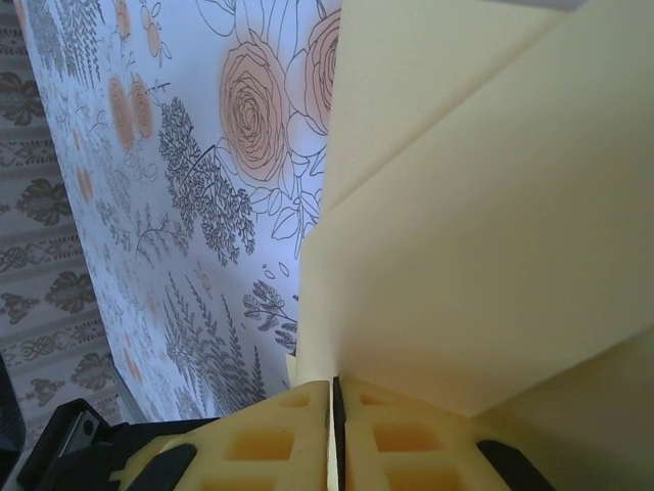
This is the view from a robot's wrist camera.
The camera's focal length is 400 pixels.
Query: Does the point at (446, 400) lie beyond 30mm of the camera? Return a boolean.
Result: true
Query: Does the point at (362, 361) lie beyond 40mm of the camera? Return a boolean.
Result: true
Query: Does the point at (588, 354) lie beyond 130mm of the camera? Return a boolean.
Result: false
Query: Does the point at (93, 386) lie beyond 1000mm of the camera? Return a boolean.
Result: false
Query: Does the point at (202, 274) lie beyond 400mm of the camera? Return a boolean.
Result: false
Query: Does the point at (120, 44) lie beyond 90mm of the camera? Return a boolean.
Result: true
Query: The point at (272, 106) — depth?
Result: Estimated at 106mm.
